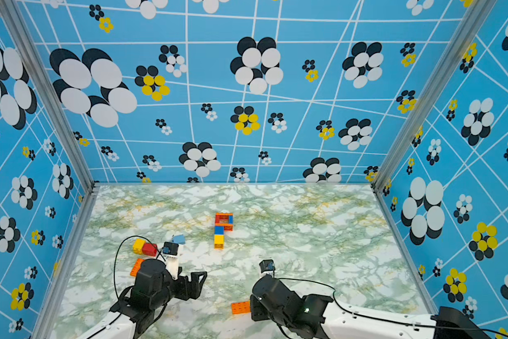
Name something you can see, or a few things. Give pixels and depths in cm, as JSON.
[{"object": "orange lego plate", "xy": [224, 220], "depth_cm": 110.4}]
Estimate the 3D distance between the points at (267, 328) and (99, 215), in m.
0.71
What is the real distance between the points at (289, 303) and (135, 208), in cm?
71.3
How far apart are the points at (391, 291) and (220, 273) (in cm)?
53.6
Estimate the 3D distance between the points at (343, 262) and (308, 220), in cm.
19.2
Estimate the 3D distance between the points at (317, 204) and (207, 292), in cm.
55.0
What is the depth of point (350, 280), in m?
0.96
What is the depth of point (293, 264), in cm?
99.5
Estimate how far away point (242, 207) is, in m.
1.15
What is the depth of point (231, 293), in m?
0.93
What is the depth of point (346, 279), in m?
0.96
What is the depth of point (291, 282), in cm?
95.7
